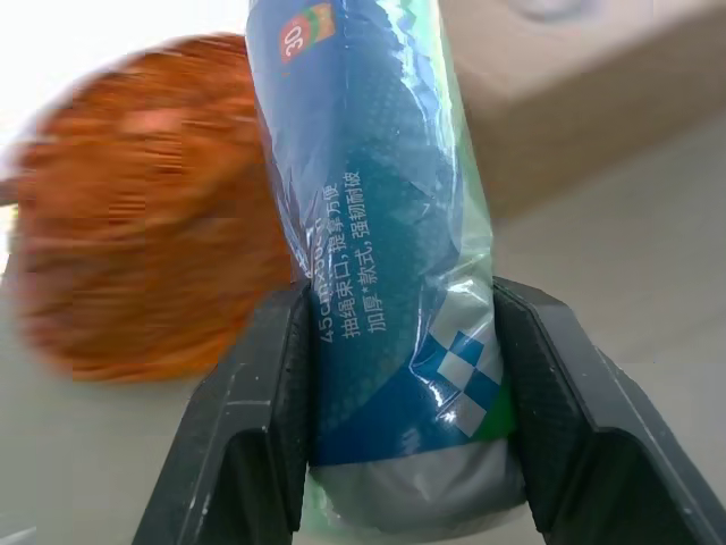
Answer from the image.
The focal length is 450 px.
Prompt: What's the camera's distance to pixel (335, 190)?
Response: About 8.5 centimeters from the camera.

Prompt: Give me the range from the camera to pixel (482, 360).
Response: Estimated at 7.4 centimeters.

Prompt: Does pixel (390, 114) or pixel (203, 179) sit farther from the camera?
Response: Pixel (203, 179) is the more distant one.

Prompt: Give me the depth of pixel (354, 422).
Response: I'd say 7.4 centimeters.

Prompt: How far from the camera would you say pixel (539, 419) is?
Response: Pixel (539, 419) sits about 6.7 centimeters away.

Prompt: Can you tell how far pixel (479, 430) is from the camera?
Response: Roughly 7.1 centimeters.

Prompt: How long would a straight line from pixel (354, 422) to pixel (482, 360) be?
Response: roughly 2.4 centimeters

